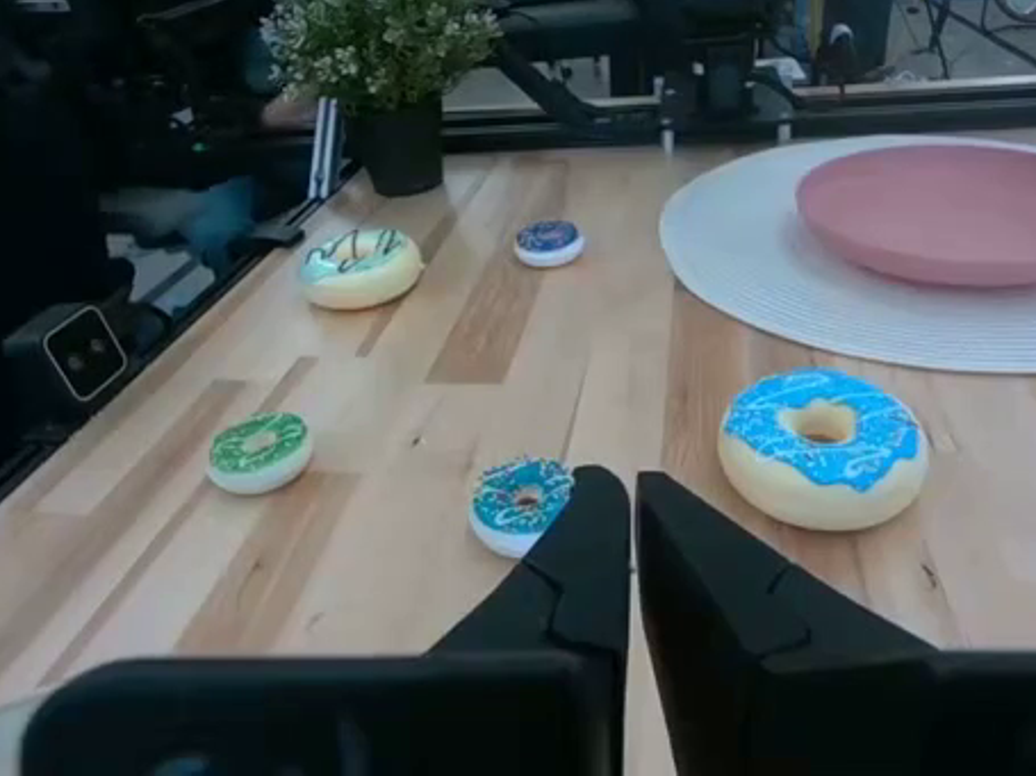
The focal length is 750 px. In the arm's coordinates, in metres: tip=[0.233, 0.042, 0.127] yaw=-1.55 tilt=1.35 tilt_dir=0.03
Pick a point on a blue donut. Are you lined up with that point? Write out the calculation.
Blue donut: at (857, 460)
Spot straight below the gripper: below the picture
Error right in the picture ≈ 0.097 m
Error up in the picture ≈ 0.137 m
Picture right, in the arm's axes = (cos(yaw), sin(yaw)) = (cos(-1.55), sin(-1.55)) = (0.021, -1.000)
Picture up, in the arm's axes = (-sin(yaw), cos(yaw)) = (1.000, 0.021)
Move = error right × picture right + error up × picture up = 0.097 × (0.021, -1.000) + 0.137 × (1.000, 0.021) = (0.139, -0.094) m
New position = tip + move = (0.233, 0.042) + (0.139, -0.094) = (0.372, -0.052) m
Distance to move = √(0.139² + (-0.094)²) = 0.168 m
Lined up (within 0.02 m)? 0.168 ≥ 0.02, so no
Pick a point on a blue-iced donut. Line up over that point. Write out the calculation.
Blue-iced donut: at (791, 449)
Spot straight below the gripper: below the picture
Error right in the picture ≈ 0.074 m
Error up in the picture ≈ 0.145 m
Picture right, in the arm's axes = (cos(yaw), sin(yaw)) = (cos(-1.55), sin(-1.55)) = (0.021, -1.000)
Picture up, in the arm's axes = (-sin(yaw), cos(yaw)) = (1.000, 0.021)
Move = error right × picture right + error up × picture up = 0.074 × (0.021, -1.000) + 0.145 × (1.000, 0.021) = (0.147, -0.071) m
New position = tip + move = (0.233, 0.042) + (0.147, -0.071) = (0.380, -0.029) m
Distance to move = √(0.147² + (-0.071)²) = 0.163 m
Lined up already (within 0.02 m)? 0.163 ≥ 0.02, so no
